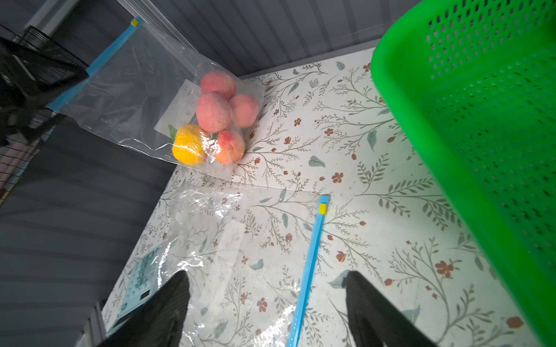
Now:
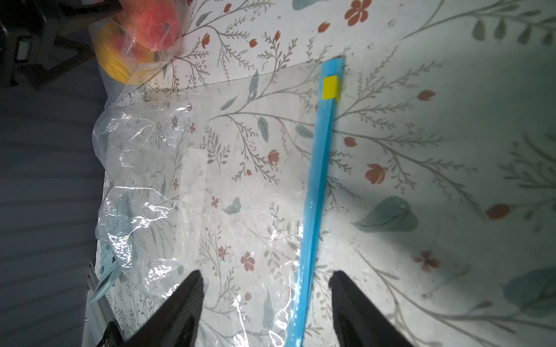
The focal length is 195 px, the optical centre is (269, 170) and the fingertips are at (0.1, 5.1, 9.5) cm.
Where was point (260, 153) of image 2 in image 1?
[281, 234]
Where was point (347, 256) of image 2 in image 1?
[324, 302]
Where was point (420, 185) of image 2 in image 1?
[359, 265]
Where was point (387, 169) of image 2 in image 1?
[346, 255]
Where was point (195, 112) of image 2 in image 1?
[242, 198]
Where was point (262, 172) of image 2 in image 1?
[281, 245]
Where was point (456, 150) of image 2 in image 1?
[373, 251]
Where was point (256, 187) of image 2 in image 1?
[275, 254]
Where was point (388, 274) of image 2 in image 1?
[344, 314]
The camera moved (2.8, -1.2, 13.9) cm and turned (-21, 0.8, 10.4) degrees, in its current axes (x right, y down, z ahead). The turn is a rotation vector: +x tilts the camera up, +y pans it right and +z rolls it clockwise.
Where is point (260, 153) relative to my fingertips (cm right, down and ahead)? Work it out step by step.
Match in image 1: (281, 234)
Lens distortion: small
Corrected for the turn = (281, 234) rotated by (21, -0.8, -10.4) degrees = (282, 158)
Shift in x = 282 − 260 = 22 px
Pixels from centre = 282 − 269 = 13 px
Depth = (focal length × move right − pixels from centre × move ahead) ÷ shift = (195 × 2.8 − 13 × 13.9) ÷ 22 = (546 − 180.7) ÷ 22 = 365.3 ÷ 22 = 16.6 cm
Right of the camera ≈ -0.8 cm
Down from the camera ≈ -1.3 cm
Offset = (right, down, depth) − fingertips = (-0.8, -1.3, 16.6) − (0.1, 5.1, 9.5) = (-0.9, -6.4, 7.1) cm
If I closed now, would that point be between the fingertips? no
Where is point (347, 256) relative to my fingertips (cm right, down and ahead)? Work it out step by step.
Match in image 1: (324, 302)
Lens distortion: small, but non-square pixels can throw off triangulation
Depth ≈ 12.8 cm
Right of the camera ≈ 5.2 cm
Down from the camera ≈ 5.3 cm
Offset = (right, down, depth) − fingertips = (5.2, 5.3, 12.8) − (0.1, 5.1, 9.5) = (5.1, 0.2, 3.3) cm
If I closed now, would that point be between the fingertips? no
